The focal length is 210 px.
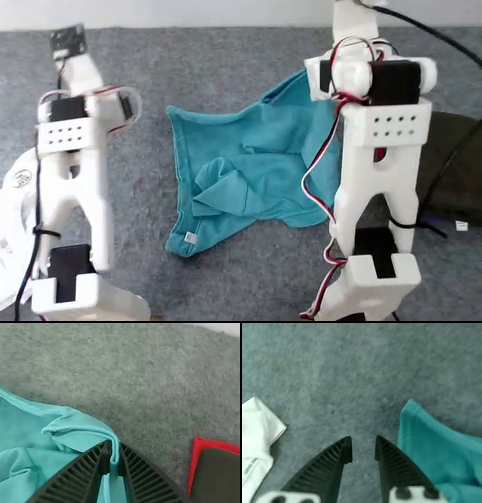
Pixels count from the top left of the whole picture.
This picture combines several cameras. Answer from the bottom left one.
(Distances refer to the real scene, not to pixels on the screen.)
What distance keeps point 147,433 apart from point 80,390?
0.411 ft

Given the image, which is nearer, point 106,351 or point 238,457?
point 238,457

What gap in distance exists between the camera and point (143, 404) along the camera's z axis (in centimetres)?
34.2

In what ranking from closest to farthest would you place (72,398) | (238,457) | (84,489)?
(84,489) → (238,457) → (72,398)

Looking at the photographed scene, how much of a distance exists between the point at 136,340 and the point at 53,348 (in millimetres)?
139

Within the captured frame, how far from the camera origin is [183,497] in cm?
8.5

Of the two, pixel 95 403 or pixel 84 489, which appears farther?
pixel 95 403

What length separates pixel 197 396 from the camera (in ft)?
1.151

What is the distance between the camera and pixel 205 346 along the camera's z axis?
376mm

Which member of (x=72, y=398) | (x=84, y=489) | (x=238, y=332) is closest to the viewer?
(x=84, y=489)

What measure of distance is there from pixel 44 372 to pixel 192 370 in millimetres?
245

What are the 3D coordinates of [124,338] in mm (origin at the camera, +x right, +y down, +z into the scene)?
(7, -130, 370)

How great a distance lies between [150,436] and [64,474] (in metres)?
0.240

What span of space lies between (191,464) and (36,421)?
0.237 meters

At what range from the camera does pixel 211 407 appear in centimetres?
34.8

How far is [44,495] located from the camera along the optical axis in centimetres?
8.6

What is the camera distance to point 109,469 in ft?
0.421

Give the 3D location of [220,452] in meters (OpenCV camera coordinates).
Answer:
(0.130, 0.051, 0.272)

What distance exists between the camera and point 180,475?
0.317 m

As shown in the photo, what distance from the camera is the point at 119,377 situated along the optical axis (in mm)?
351

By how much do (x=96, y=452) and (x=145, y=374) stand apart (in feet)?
0.829

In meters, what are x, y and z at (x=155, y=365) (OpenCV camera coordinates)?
(0.061, -0.080, 0.361)

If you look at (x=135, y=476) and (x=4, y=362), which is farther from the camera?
(x=4, y=362)
